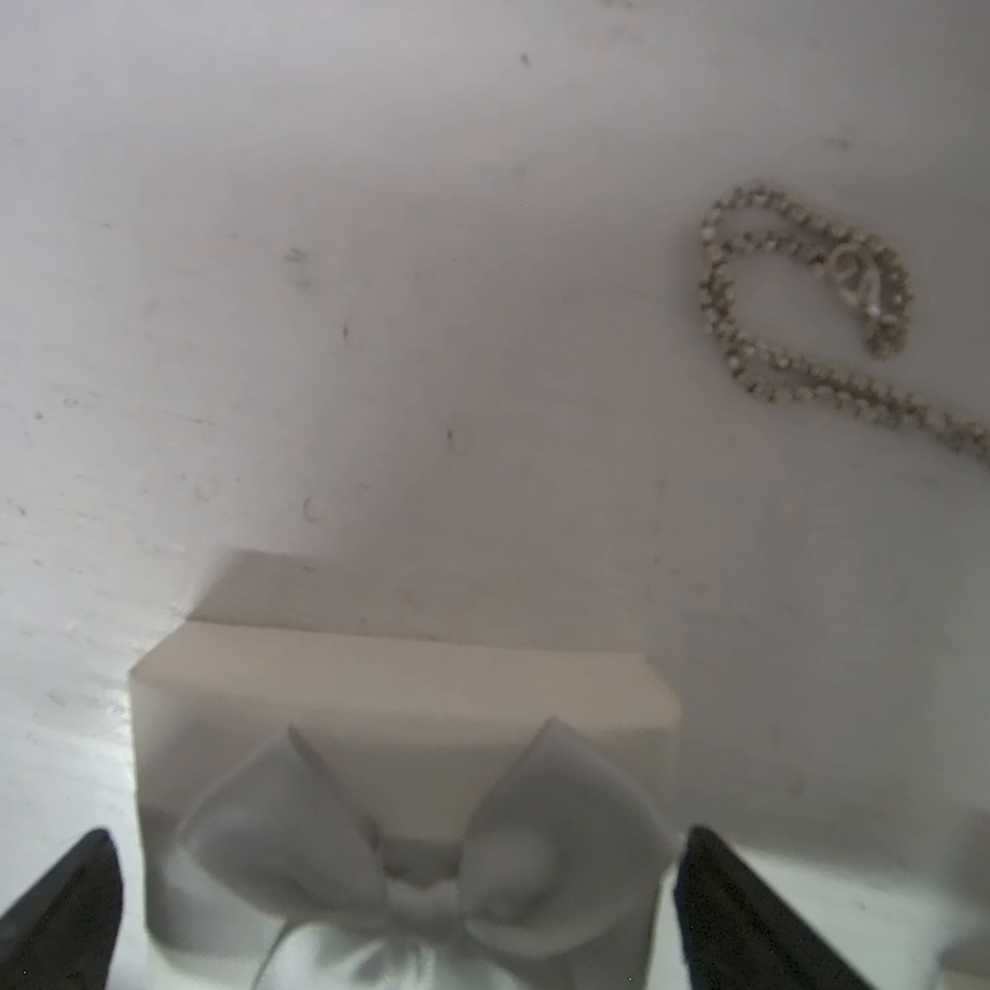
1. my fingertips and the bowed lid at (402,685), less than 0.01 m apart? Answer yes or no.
No.
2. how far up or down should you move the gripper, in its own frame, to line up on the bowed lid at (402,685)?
Up: 0.024 m.
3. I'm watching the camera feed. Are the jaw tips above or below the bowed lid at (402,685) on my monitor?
Below.
